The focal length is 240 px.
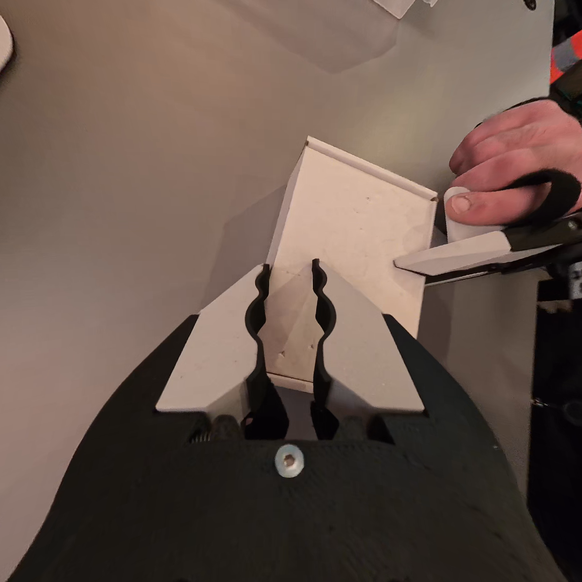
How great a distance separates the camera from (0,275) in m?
0.143

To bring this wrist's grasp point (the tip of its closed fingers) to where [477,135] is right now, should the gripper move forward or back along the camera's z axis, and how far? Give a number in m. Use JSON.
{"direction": "forward", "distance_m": 0.032}

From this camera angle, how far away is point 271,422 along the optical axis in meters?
0.185

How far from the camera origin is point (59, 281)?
0.152 meters

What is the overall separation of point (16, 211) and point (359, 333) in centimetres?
21.0

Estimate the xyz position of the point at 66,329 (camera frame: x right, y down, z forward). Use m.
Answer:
(-0.138, 0.023, 0.151)

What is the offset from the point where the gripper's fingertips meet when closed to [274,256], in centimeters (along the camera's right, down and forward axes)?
(-1.0, -0.6, 0.1)

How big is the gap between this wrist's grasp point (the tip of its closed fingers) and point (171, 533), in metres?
0.126

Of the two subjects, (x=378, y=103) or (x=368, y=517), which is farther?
(x=378, y=103)

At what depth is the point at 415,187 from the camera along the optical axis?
0.171 metres

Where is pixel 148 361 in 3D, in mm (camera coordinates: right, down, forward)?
(-44, 22, 75)

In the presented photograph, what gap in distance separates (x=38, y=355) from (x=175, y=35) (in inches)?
9.86

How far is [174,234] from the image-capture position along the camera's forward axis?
177 mm

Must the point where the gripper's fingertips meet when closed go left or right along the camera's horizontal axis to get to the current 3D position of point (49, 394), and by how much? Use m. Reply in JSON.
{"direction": "left", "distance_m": 0.143}

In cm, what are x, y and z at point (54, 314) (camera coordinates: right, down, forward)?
(-14.5, 1.4, 14.9)

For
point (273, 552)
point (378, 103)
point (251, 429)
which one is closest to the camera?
point (273, 552)

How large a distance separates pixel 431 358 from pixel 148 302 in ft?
0.553

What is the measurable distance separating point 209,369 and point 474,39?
0.511 meters

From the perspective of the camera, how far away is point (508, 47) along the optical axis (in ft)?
1.144

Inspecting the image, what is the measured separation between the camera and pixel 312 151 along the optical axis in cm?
16.2

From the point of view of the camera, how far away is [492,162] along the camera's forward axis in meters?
0.162

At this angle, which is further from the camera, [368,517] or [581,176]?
[581,176]

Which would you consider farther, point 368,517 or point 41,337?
point 41,337

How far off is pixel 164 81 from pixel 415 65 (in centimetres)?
27.5

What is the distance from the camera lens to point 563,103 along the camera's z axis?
120.6cm

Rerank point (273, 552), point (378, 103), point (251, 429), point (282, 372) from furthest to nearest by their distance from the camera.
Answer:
point (378, 103)
point (251, 429)
point (282, 372)
point (273, 552)

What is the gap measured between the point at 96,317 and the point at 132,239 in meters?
0.056
